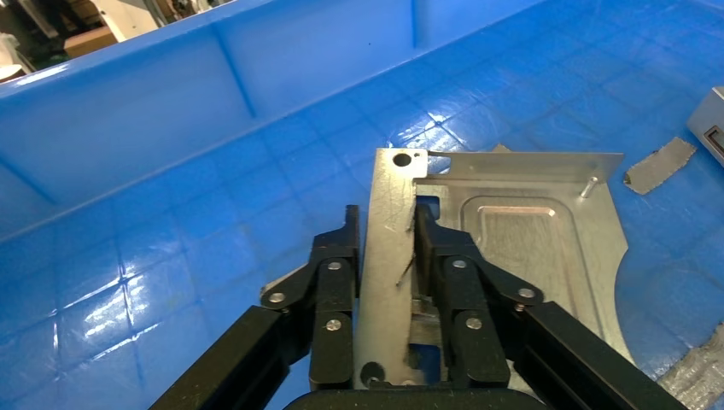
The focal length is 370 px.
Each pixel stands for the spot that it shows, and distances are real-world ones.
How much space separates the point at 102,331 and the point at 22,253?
0.107 m

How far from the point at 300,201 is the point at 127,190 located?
14.2cm

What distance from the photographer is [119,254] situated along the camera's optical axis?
0.252 metres

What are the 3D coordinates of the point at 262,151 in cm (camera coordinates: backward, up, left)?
(-29.6, 4.6, 8.0)

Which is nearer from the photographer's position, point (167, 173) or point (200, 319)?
point (200, 319)

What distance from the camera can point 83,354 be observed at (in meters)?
0.213

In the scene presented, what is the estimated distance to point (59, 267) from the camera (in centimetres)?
25.2

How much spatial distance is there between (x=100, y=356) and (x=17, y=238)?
0.135 metres

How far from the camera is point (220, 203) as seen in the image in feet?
0.882

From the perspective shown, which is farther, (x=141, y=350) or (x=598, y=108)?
(x=598, y=108)

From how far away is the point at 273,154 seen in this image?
293mm

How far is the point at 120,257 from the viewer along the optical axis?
0.250 metres

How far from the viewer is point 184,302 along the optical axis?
225 millimetres

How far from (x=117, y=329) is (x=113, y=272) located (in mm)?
43

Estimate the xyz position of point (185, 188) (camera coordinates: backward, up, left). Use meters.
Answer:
(-0.282, 0.016, 0.135)

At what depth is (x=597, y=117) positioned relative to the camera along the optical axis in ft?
0.906

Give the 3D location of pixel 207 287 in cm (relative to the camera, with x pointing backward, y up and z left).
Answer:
(-22.9, -4.8, 9.7)

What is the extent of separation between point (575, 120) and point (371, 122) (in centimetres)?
15.5

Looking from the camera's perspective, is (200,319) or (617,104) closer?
(200,319)

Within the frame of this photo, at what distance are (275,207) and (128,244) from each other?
105 millimetres

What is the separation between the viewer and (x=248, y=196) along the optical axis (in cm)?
26.9
